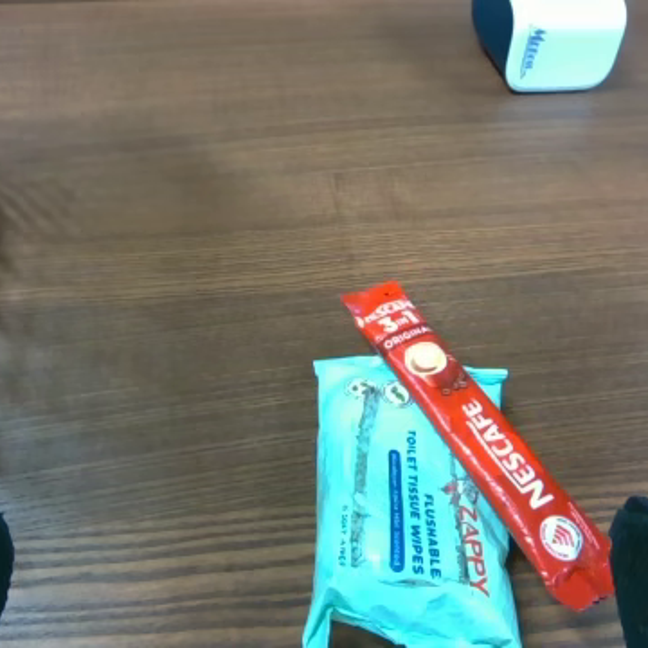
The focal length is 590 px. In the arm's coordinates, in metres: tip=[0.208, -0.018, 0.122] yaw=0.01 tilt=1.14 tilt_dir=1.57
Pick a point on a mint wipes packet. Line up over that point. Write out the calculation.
Mint wipes packet: pixel (413, 584)
Where the gripper would land: below the image
Gap right in the image ~ 0.036 m
Gap up in the image ~ 0.021 m
Image right, in the arm's axes = (cos(yaw), sin(yaw)) = (cos(0.01), sin(0.01)) = (1.000, 0.010)
Image up, in the arm's axes = (-sin(yaw), cos(yaw)) = (-0.010, 1.000)
Move = gap right * image right + gap up * image up = 0.036 * (1.000, 0.010) + 0.021 * (-0.010, 1.000) = (0.036, 0.021) m
Goal = tip + move = (0.208, -0.018) + (0.036, 0.021) = (0.244, 0.003) m
Distance to move = sqrt(0.036**2 + 0.021**2) = 0.042 m
Lined up already (within 0.02 m)? 0.042 >= 0.02, so no
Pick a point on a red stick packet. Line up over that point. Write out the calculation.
Red stick packet: pixel (566, 546)
Where the gripper would land: below the image
Gap right in the image ~ 0.089 m
Gap up in the image ~ 0.033 m
Image right, in the arm's axes = (cos(yaw), sin(yaw)) = (cos(0.01), sin(0.01)) = (1.000, 0.010)
Image up, in the arm's axes = (-sin(yaw), cos(yaw)) = (-0.010, 1.000)
Move = gap right * image right + gap up * image up = 0.089 * (1.000, 0.010) + 0.033 * (-0.010, 1.000) = (0.089, 0.034) m
Goal = tip + move = (0.208, -0.018) + (0.089, 0.034) = (0.297, 0.016) m
Distance to move = sqrt(0.089**2 + 0.034**2) = 0.095 m
Lined up already (within 0.02 m)? 0.095 >= 0.02, so no
